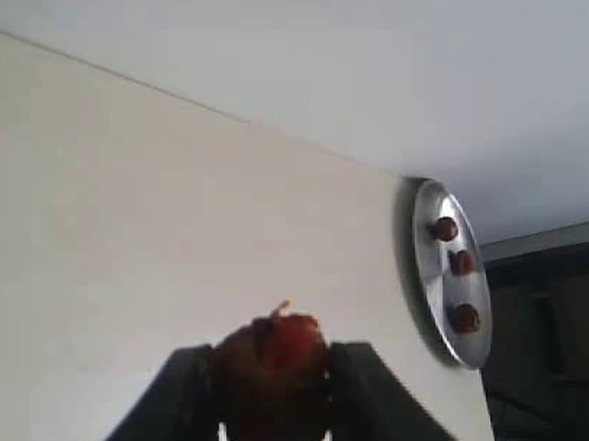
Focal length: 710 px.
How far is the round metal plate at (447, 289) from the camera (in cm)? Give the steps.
Actual size ≈ 20.0 cm
Edge pixels: (430, 180), (471, 368)
Size in the image = √((471 − 430)² + (368 − 180)²) = 192 px
Depth = focal length × actual size / size in the image = 710 × 20.0 / 192 = 74.0 cm
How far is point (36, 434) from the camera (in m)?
0.302
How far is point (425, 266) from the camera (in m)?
0.725
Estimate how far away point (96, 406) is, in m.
0.332
